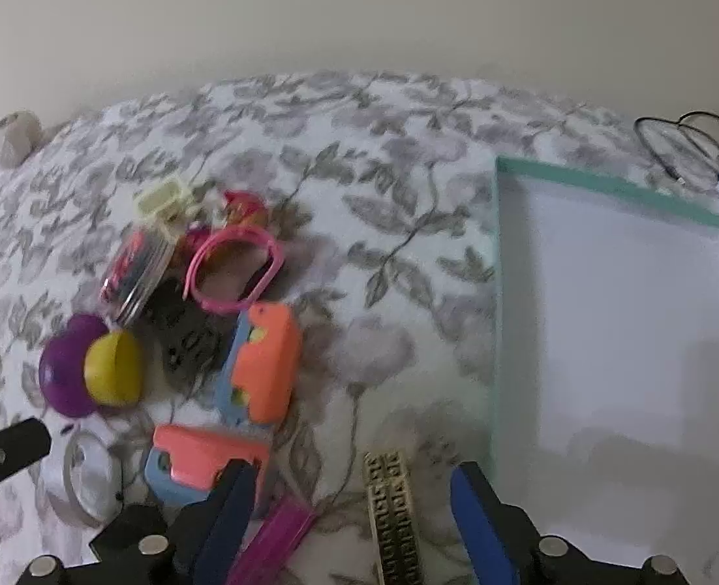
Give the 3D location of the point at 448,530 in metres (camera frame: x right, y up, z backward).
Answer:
(0.045, -0.114, -0.167)

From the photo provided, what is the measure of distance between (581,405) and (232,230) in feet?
0.754

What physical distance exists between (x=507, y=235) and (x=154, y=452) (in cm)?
26.1

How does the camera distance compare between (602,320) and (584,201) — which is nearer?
(602,320)

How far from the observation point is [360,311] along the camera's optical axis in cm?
24.4

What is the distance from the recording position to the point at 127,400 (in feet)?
0.664

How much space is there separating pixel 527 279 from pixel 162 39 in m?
0.576

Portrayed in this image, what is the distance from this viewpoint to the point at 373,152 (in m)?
0.333

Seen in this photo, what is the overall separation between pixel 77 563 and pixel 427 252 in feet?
1.010

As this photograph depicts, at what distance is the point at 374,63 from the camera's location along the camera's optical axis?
448 mm

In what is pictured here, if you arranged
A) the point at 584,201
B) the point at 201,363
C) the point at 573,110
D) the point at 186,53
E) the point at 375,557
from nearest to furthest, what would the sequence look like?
the point at 375,557 → the point at 201,363 → the point at 584,201 → the point at 573,110 → the point at 186,53

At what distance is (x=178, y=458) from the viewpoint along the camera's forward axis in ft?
0.589

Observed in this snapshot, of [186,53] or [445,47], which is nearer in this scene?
[445,47]

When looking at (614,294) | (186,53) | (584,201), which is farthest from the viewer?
(186,53)

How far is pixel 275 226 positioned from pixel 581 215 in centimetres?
23.2

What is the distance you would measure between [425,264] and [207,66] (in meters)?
0.455

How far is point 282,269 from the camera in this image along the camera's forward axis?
26.8 cm

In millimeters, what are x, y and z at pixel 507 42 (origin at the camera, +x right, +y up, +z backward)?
(174, 307, -392)

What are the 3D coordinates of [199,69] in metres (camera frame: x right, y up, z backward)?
(-0.220, 0.330, -0.483)

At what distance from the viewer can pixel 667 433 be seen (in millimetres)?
176

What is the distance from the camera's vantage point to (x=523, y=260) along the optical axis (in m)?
0.253

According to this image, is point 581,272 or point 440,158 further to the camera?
point 440,158

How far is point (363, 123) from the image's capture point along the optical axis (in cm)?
36.3
